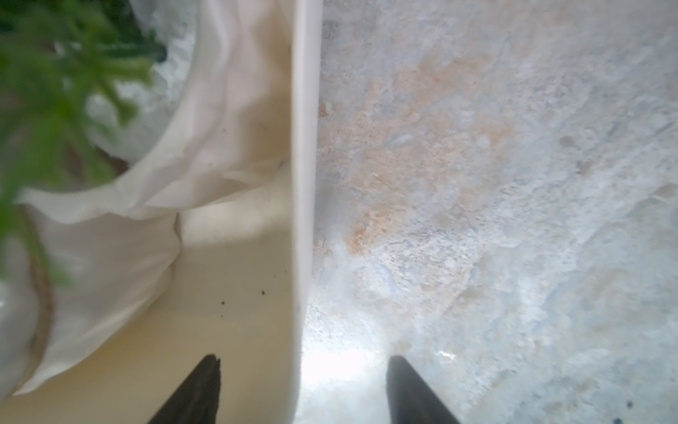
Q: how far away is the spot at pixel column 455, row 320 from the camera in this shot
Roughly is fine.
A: 137 mm
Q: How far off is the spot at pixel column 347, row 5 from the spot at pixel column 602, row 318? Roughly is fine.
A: 171 mm
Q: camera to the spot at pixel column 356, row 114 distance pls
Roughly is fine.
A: 124 mm
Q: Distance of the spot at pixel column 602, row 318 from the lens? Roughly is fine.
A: 137 mm
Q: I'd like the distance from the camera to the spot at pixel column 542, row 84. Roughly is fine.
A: 124 mm
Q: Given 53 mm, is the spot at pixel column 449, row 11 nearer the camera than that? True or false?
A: False
